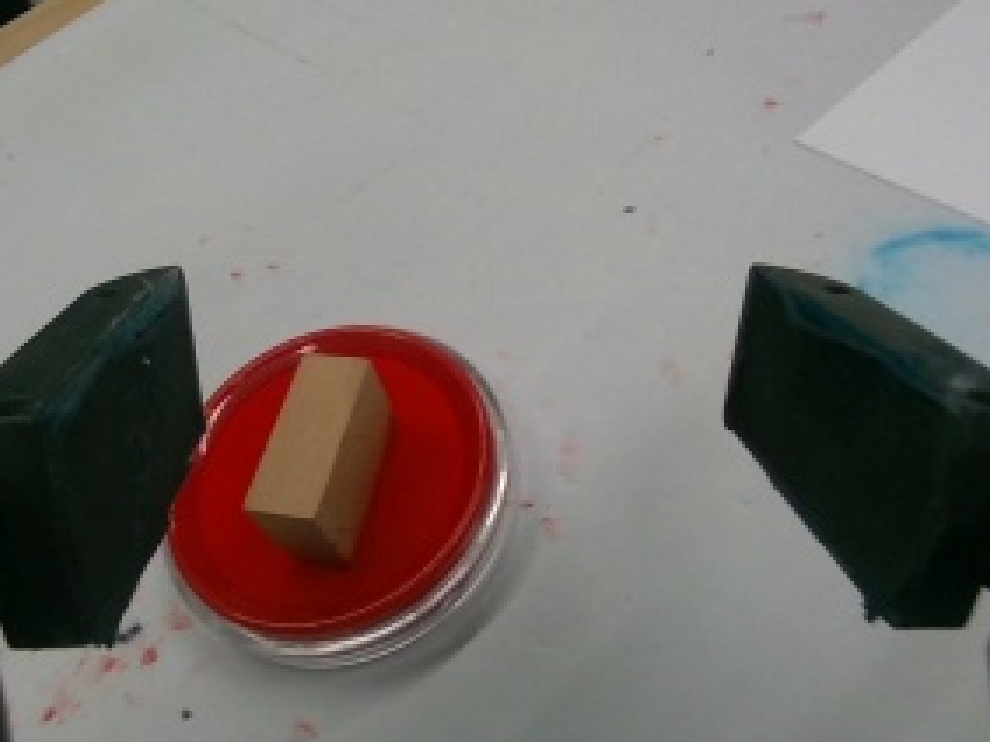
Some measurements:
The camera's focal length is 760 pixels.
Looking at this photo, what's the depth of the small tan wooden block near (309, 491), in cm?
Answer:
14.0 centimetres
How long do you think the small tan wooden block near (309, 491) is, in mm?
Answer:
41 millimetres
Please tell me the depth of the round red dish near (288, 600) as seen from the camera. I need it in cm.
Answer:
15.4 centimetres
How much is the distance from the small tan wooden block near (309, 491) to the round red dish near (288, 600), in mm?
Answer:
28 millimetres
